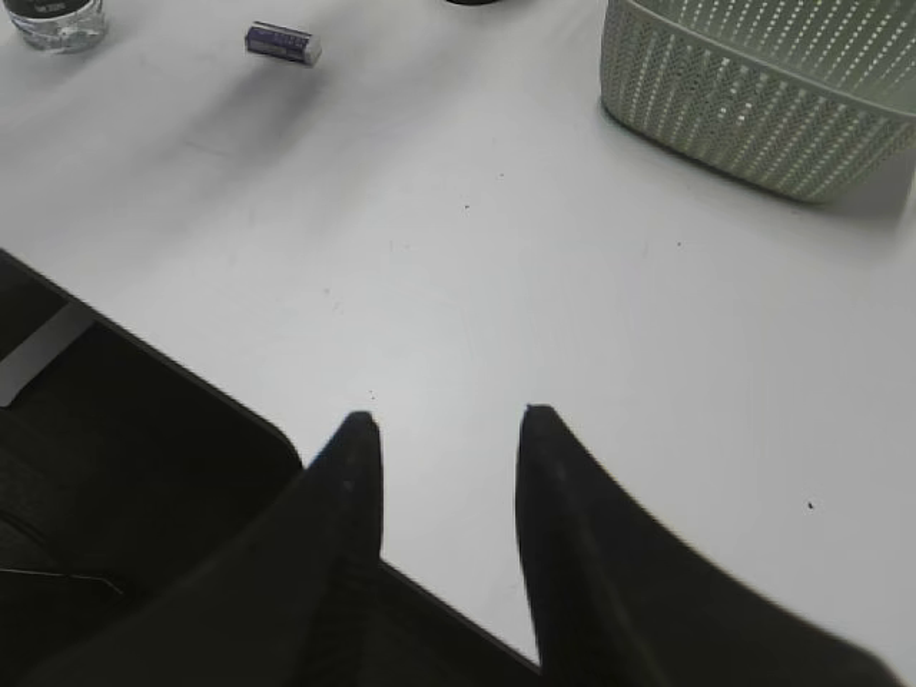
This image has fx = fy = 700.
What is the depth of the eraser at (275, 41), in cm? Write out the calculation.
Real span ≈ 4.8 cm
Edge pixels: (247, 35), (319, 52)
Apparent span = √((319 − 247)² + (52 − 35)²) = 74 px
Distance from the camera = focal length × real span / apparent span = 700 × 4.8 / 74 = 45.4 cm
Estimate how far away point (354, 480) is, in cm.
9.2
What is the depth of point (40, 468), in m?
1.010
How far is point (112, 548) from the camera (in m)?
0.960
